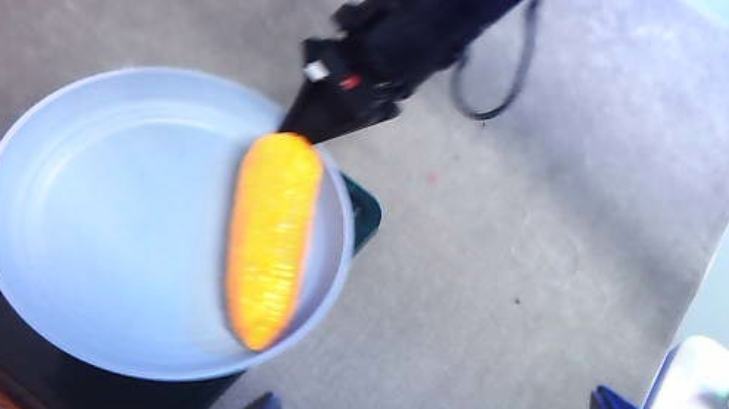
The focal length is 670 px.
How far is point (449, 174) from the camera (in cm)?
61.2
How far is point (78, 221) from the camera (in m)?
0.41
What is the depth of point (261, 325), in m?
0.41
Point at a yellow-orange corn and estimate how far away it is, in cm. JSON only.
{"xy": [282, 169], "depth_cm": 41.2}
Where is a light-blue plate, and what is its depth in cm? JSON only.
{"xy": [105, 203], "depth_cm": 42.1}
